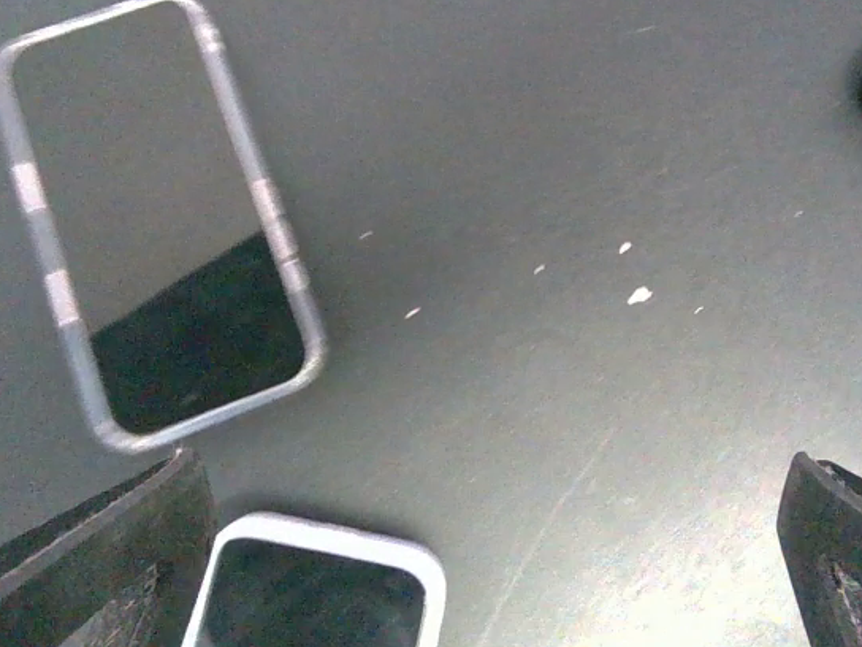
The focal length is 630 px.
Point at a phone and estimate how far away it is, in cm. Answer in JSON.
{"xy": [184, 310], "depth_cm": 20.9}
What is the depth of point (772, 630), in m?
0.206
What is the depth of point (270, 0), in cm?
23.3
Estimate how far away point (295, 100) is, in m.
0.227
